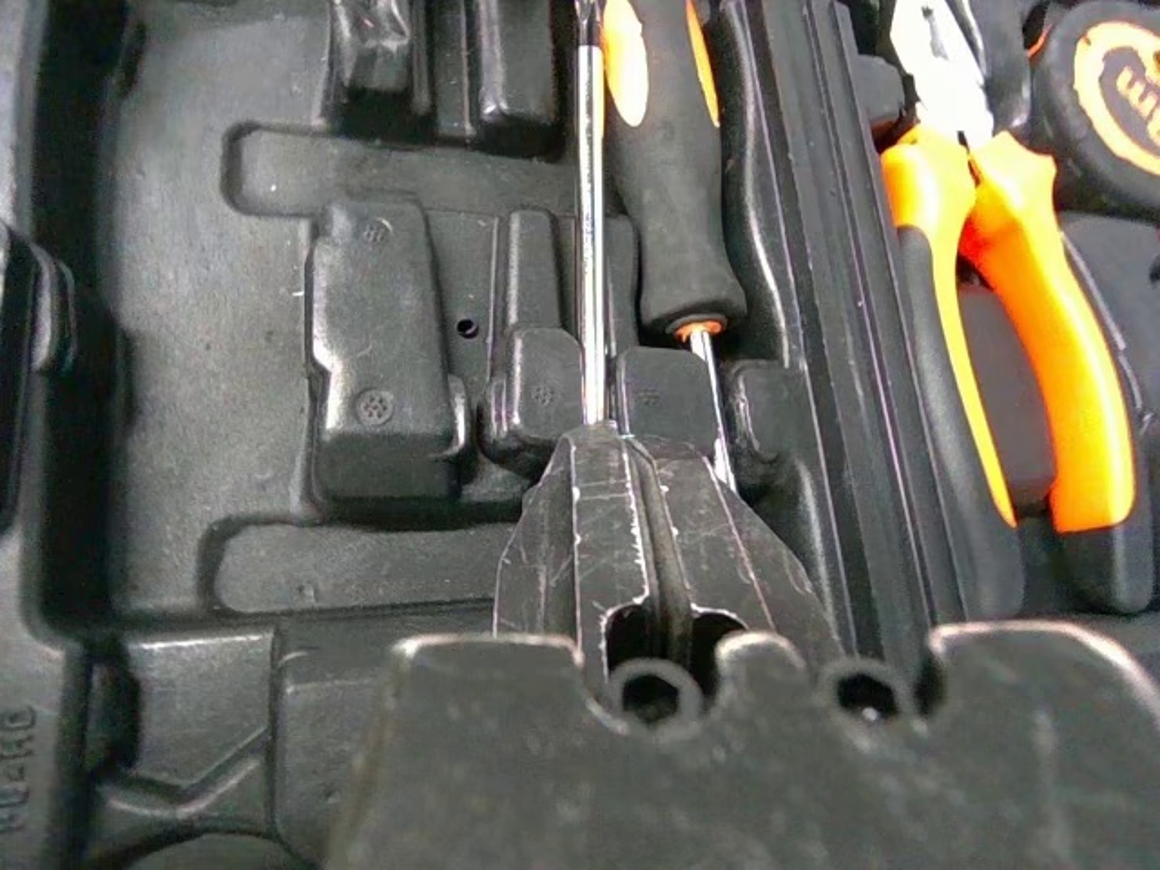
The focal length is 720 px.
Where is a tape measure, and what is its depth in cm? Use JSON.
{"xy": [1097, 62], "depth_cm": 17.2}
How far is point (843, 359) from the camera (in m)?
0.129
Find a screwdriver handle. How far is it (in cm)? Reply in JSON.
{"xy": [662, 113], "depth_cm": 13.6}
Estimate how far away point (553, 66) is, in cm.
14.6
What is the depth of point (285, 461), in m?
0.119
